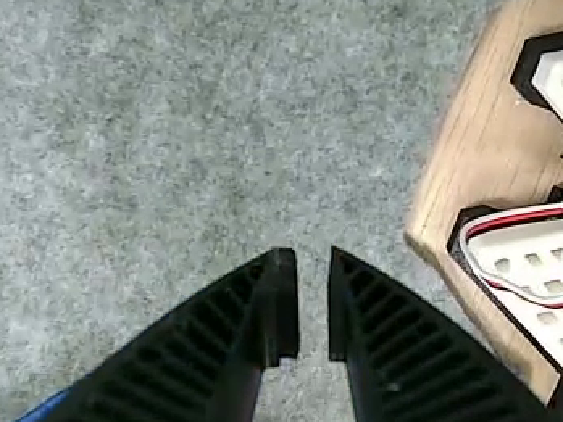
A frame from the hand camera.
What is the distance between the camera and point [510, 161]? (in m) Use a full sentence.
The depth of point [510, 161] is 0.216 meters.

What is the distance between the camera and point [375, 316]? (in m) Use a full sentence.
The depth of point [375, 316] is 0.113 meters.

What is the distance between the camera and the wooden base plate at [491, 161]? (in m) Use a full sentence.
The depth of the wooden base plate at [491, 161] is 0.216 meters.

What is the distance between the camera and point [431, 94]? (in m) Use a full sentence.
The depth of point [431, 94] is 0.209 meters.

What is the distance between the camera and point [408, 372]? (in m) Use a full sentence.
The depth of point [408, 372] is 0.099 meters.

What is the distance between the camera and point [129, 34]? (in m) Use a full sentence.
The depth of point [129, 34] is 0.212 meters.

